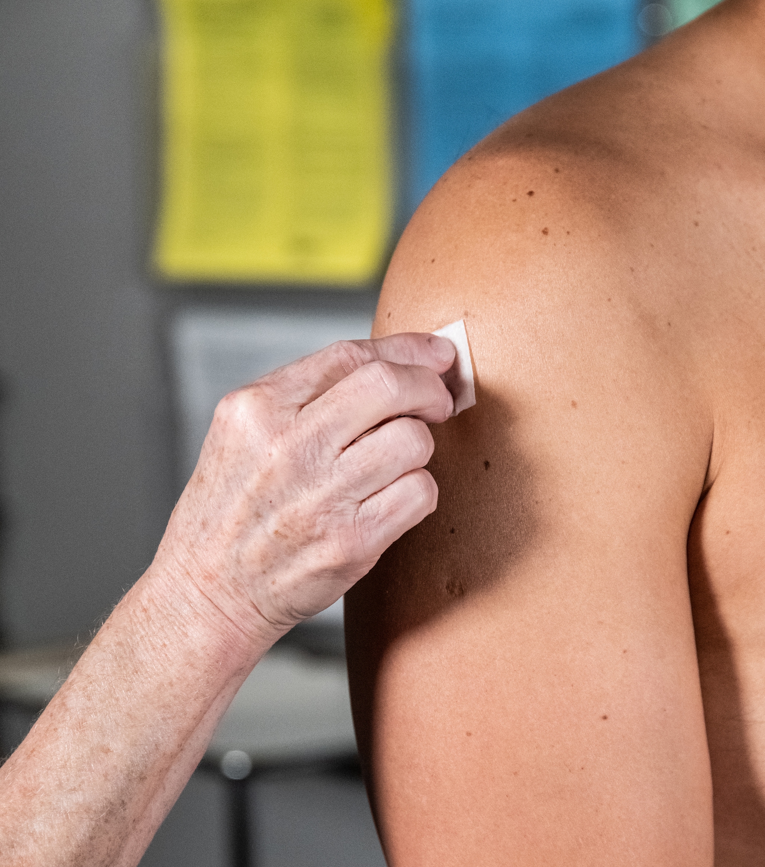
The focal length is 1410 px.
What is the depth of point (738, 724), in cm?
62.1
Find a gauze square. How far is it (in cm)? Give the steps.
Pixel: (459, 368)
Endpoints: (454, 322), (461, 411)
Size in pixels = sqrt((461 - 454)**2 + (411 - 322)**2) = 89 px
Physical size ~ 3.6 cm
Distance = focal length * physical size / size in pixels = 1410 * 3.6 / 89 = 57.0 cm
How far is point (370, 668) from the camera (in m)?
0.604
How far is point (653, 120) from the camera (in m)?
0.622
